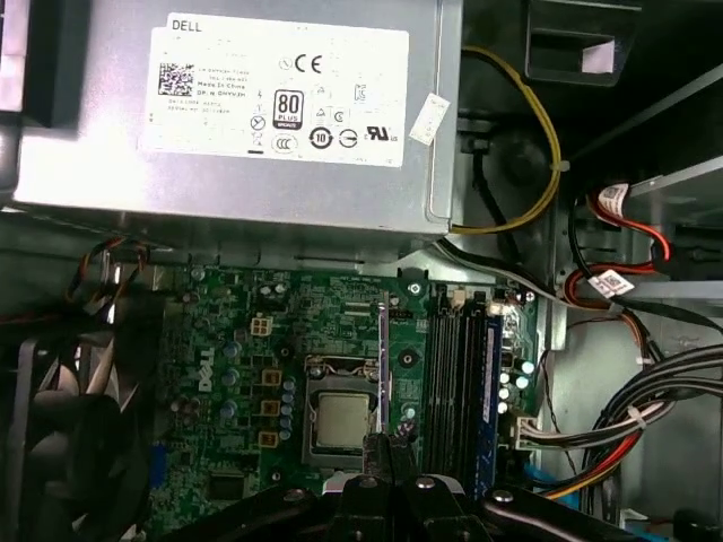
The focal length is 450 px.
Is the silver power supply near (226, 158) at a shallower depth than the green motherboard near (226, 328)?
Yep.
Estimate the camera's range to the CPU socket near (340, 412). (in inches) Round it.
About 10 in.
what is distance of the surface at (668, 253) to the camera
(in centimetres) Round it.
About 21 cm.
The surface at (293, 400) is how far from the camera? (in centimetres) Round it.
About 26 cm.
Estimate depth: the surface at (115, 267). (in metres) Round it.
About 0.23 m.
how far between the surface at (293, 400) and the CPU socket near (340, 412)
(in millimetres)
About 29 mm.
